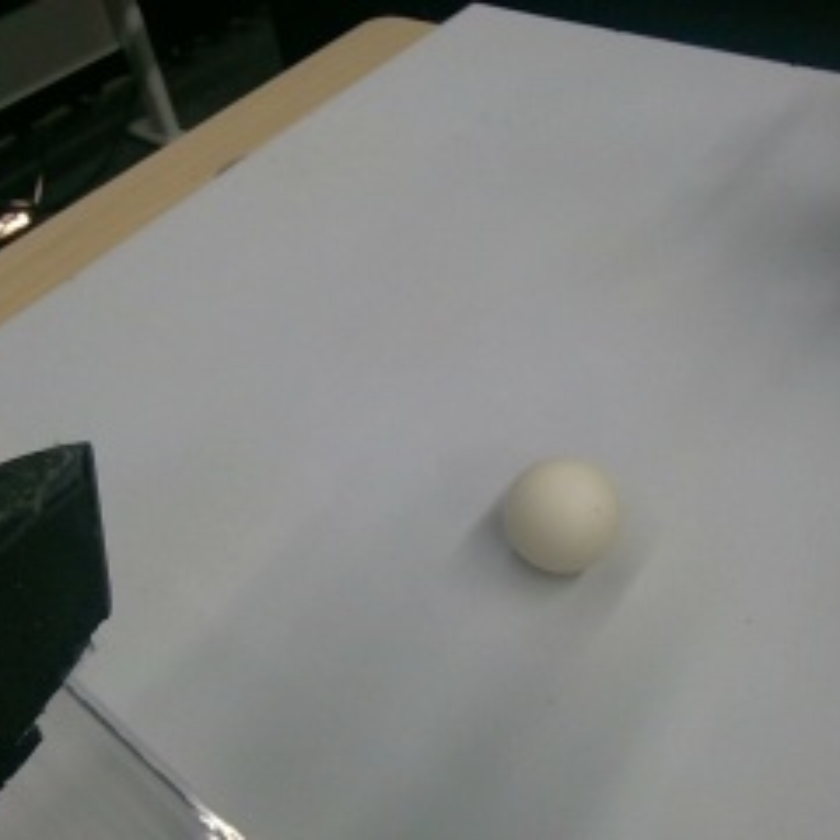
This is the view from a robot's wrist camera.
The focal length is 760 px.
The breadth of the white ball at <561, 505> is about 1.4 inches.
